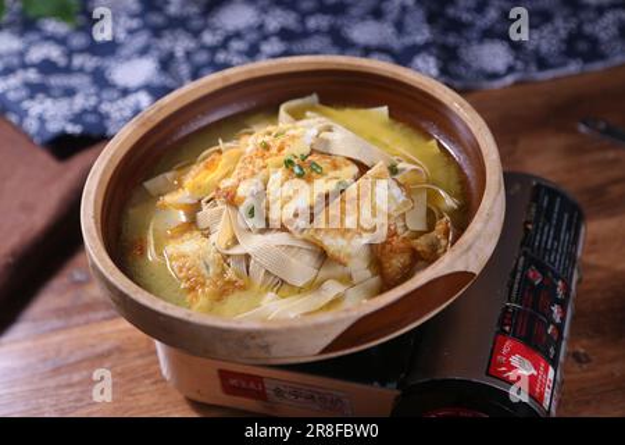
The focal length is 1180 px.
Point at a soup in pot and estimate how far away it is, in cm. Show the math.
Pixel: (293, 212)
Opposite edges: (121, 242), (463, 184)
Size in pixels = sqrt((463 - 121)**2 + (242 - 184)**2) = 347 px
Physical size ~ 22.4 cm
Distance from the camera = focal length * physical size / size in pixels = 1180 * 22.4 / 347 = 76.2 cm
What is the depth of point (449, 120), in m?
0.812
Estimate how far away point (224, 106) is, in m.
0.858
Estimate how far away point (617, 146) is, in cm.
102.2
